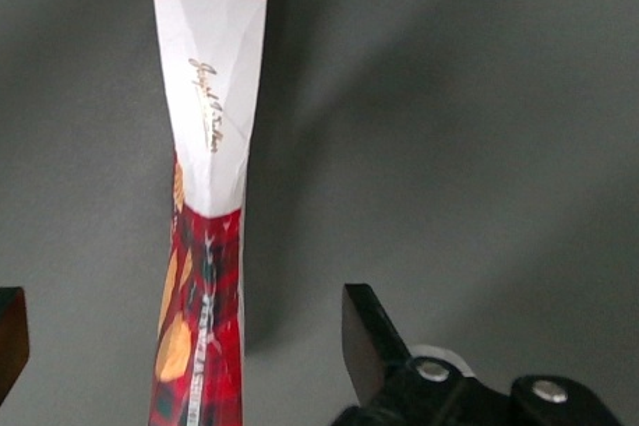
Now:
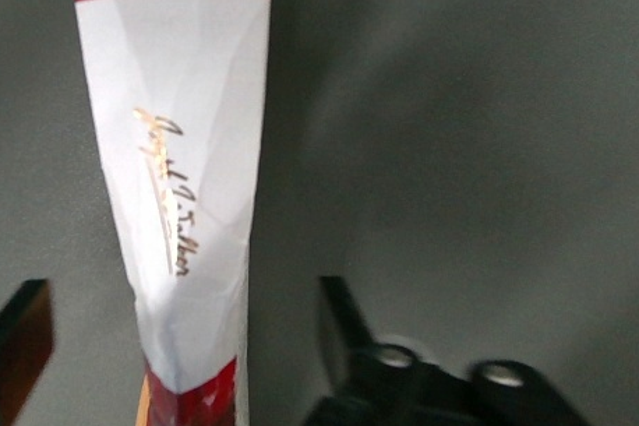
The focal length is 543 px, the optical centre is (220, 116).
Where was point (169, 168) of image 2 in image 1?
[208, 92]
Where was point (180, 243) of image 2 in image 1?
[213, 134]
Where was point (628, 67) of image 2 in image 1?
[520, 49]
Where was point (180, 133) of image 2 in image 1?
[215, 73]
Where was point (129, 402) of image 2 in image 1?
[155, 286]
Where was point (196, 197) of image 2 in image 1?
[222, 109]
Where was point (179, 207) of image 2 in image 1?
[213, 114]
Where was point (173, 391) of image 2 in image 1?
[206, 217]
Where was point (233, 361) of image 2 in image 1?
[239, 210]
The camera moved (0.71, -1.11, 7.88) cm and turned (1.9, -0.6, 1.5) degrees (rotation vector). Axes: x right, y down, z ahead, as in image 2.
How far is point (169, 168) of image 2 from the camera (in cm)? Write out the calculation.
Match in image 1: (208, 92)
Lens distortion: small
Corrected for the turn = (208, 92) rotated by (-1.9, 0.6, -1.5) degrees = (213, 110)
Shift in y = 110 - 168 = -58 px
Pixels from centre = 110 - 116 = -6 px
Depth = (focal length × move down - pixels from centre × move ahead) / shift = (543 × (-1.11) - (-6) × 7.88) / (-58) = (-602.73 - (-47.28)) / (-58) = -555.45 / (-58) = 9.6 cm
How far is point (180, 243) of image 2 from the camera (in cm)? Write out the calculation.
Match in image 1: (213, 134)
Lens distortion: small
Corrected for the turn = (213, 134) rotated by (-1.9, 0.6, -1.5) degrees = (219, 152)
Shift in y = 152 - 243 = -91 px
Pixels from centre = 152 - 116 = 36 px
Depth = (focal length × move down - pixels from centre × move ahead) / shift = (543 × (-1.11) - 36 × 7.88) / (-91) = (-602.73 - 283.68) / (-91) = -886.41 / (-91) = 9.7 cm
